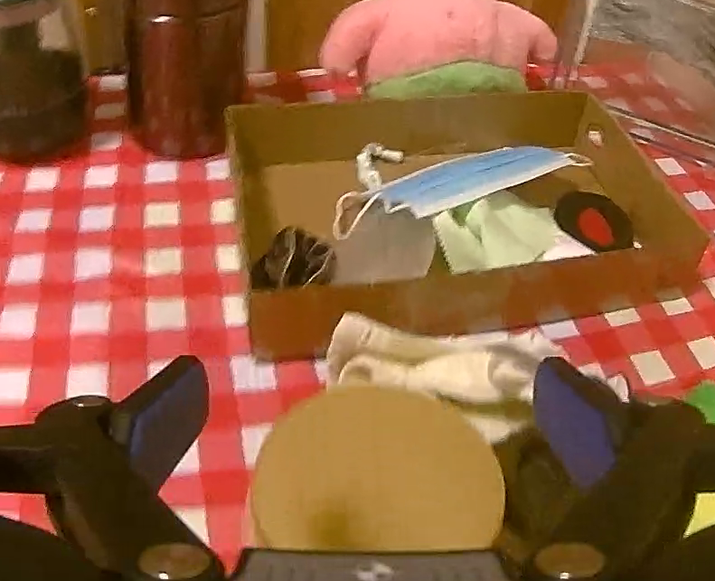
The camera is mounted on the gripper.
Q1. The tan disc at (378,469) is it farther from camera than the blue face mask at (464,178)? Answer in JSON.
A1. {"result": false}

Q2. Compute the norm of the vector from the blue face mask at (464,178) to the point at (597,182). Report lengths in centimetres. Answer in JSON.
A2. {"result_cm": 16.1}

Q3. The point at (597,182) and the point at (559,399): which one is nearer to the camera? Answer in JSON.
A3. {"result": "point at (559,399)"}

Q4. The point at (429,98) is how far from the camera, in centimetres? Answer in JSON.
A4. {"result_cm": 56.3}

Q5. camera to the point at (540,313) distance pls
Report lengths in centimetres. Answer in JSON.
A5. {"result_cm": 46.3}

